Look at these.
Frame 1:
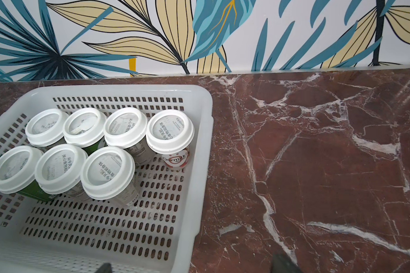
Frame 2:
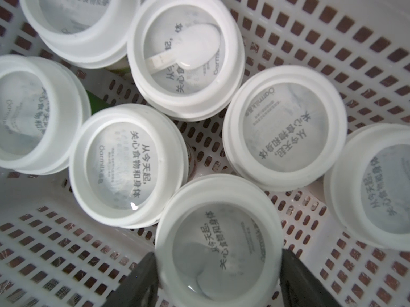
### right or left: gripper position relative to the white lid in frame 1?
right

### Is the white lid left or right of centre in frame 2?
right

